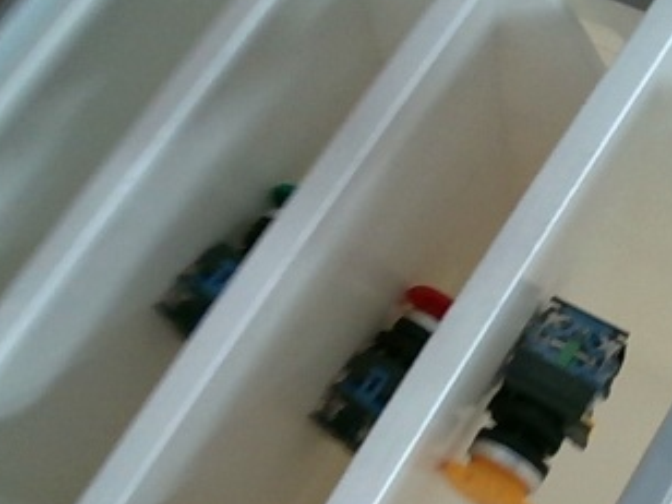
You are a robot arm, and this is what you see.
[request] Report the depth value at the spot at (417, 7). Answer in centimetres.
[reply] Somewhere near 34.3 cm.
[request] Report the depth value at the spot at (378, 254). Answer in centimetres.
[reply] Somewhere near 31.0 cm.
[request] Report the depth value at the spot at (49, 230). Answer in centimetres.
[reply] Somewhere near 36.3 cm.
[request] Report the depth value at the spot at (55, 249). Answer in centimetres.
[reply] Somewhere near 28.3 cm.
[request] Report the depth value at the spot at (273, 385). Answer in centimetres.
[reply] Somewhere near 29.0 cm.
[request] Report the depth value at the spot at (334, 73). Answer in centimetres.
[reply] Somewhere near 35.6 cm.
